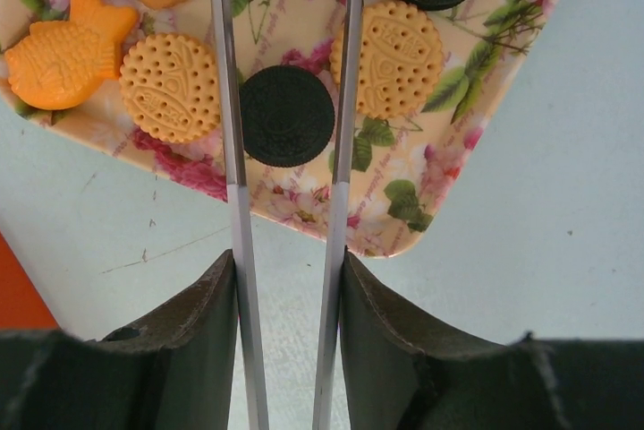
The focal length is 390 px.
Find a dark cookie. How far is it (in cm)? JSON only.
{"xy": [287, 117], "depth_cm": 17.2}
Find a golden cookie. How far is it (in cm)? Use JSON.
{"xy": [172, 87], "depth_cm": 17.1}
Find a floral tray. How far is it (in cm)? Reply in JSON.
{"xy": [447, 135], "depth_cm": 18.3}
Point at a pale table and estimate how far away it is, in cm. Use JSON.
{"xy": [555, 288], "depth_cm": 21.3}
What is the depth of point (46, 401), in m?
0.03
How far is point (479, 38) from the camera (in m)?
0.17
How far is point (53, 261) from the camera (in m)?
0.22
